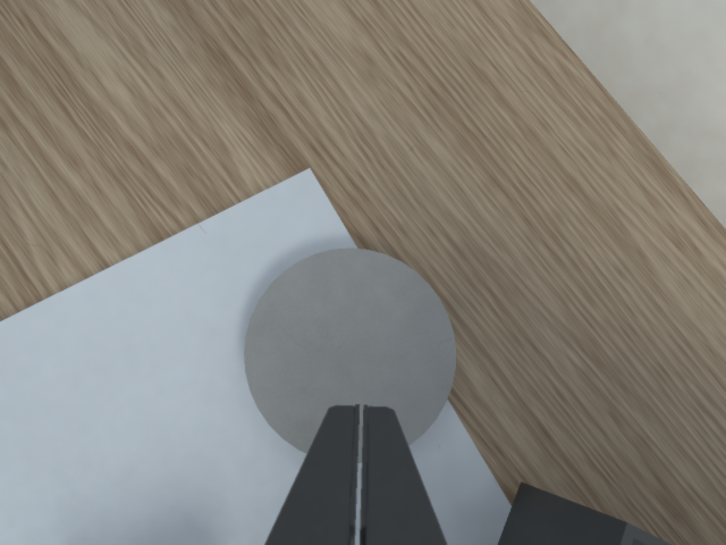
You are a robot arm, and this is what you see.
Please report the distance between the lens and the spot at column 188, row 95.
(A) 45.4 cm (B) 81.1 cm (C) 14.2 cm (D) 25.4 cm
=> D
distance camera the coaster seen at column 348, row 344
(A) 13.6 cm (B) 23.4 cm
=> B
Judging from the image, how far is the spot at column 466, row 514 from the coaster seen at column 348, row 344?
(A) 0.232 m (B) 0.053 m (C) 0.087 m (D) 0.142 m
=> C
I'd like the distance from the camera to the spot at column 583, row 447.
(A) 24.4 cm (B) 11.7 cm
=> A
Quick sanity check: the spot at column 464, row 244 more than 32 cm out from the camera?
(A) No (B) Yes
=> A
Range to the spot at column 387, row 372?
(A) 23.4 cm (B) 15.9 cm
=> A
